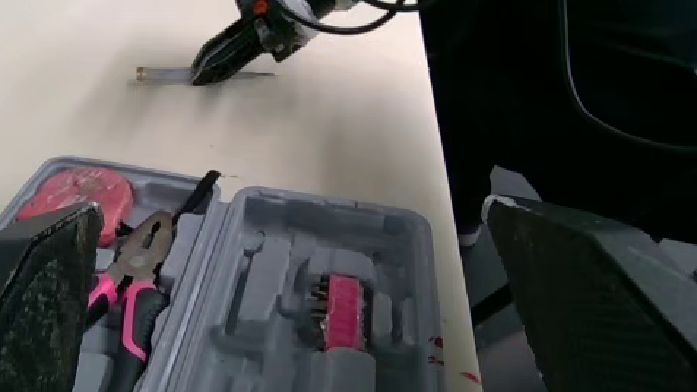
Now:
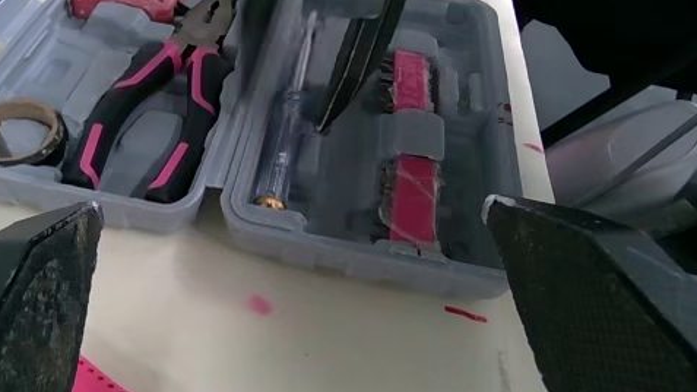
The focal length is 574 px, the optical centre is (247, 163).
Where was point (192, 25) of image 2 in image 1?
[130, 252]
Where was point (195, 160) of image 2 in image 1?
out of view
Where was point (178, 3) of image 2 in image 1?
[121, 224]
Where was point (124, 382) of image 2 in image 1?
out of view
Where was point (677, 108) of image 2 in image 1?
hidden
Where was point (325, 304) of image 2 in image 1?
out of view
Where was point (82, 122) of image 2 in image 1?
hidden
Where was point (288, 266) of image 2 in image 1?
out of view
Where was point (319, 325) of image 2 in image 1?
out of view
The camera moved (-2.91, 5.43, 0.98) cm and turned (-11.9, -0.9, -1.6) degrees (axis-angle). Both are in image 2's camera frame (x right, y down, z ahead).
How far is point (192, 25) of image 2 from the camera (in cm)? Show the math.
Same point in image 1: (130, 252)
Lens distortion: small
With the camera's turn undone = (130, 252) rotated by (11.9, 0.9, 1.6) degrees = (140, 129)
Shift in y = 129 - 25 = 104 px
Pixels from centre = 129 - 163 = -34 px
Depth = (focal length * move down - pixels from centre * move ahead) / shift = (574 * 5.43 - (-34) * 0.98) / 104 = (3116.82 - (-33.32)) / 104 = 3150.14 / 104 = 30.3 cm
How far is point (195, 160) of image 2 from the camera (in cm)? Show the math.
Same point in image 1: out of view, so can't triangulate
Depth by eye: about 23.7 cm
